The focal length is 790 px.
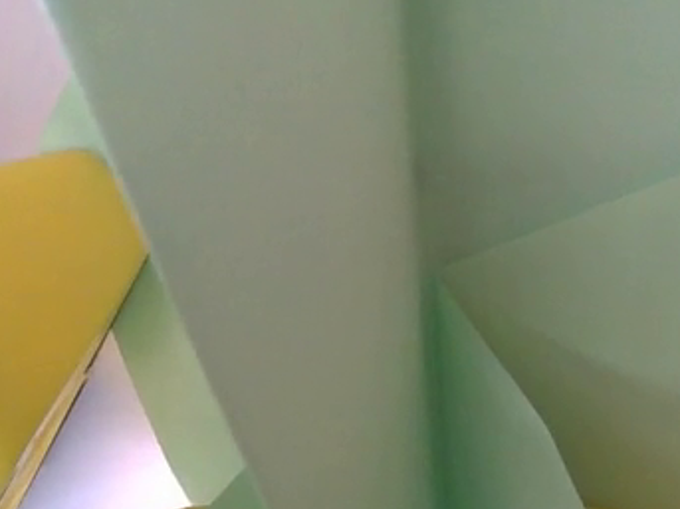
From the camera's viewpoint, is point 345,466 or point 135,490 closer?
point 345,466

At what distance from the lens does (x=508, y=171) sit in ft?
0.271

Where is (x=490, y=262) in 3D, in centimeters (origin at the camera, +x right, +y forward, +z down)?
(1.6, 8.5, 0.1)

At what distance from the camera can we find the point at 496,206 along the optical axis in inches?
3.31

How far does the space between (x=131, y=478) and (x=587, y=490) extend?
0.251ft

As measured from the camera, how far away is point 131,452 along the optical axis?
12.8 centimetres

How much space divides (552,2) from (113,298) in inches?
2.30

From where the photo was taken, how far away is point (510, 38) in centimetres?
7.9

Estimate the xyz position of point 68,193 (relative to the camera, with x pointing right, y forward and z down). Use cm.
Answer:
(-3.3, 9.5, -0.7)

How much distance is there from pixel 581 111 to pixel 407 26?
0.021 meters

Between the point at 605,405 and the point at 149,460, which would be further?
the point at 149,460

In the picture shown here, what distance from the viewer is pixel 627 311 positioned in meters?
0.079

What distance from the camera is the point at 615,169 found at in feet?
0.252

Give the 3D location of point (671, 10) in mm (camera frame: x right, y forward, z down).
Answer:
(31, 71, -23)

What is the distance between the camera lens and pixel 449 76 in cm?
8.3

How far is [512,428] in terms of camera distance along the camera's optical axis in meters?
0.073

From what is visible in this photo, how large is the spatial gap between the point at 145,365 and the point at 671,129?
0.082 meters

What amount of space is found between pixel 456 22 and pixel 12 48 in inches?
3.00

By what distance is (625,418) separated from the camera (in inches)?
3.20

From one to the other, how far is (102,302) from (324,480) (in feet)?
0.128

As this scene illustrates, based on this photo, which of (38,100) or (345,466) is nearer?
(345,466)
